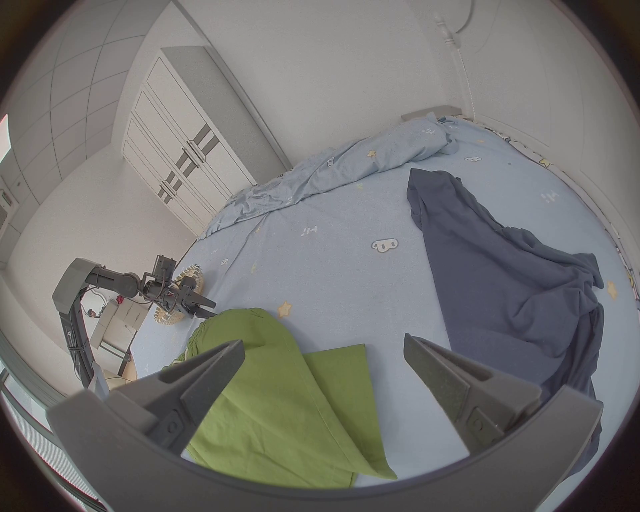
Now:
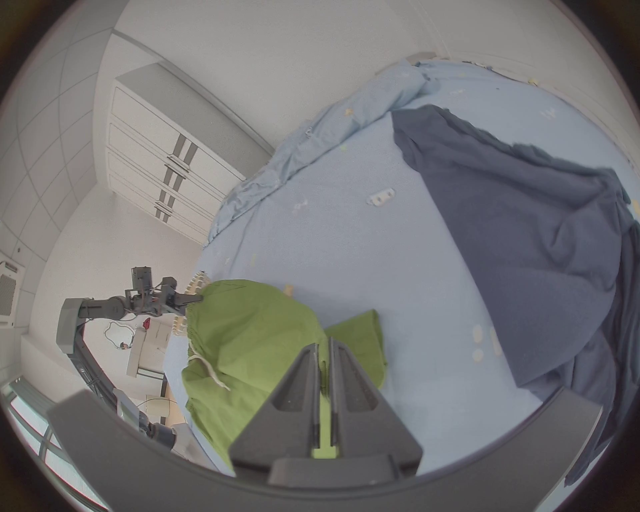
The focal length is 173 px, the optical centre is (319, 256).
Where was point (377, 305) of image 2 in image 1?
[366, 340]
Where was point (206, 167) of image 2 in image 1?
[221, 162]
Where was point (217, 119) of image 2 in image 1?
[244, 120]
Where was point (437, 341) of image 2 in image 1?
[410, 375]
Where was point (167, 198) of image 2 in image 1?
[175, 180]
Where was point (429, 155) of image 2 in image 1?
[433, 218]
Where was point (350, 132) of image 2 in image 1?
[367, 173]
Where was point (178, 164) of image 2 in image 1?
[195, 152]
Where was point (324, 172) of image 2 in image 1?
[337, 205]
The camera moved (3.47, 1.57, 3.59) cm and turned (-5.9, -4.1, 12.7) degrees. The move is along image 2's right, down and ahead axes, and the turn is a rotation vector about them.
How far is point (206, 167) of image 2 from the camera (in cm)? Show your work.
In image 1: (221, 162)
Lens distortion: too large to triangulate
Estimated depth ≈ 115.8 cm
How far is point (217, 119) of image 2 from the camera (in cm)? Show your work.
In image 1: (244, 120)
Lens distortion: too large to triangulate
Estimated depth ≈ 111.9 cm
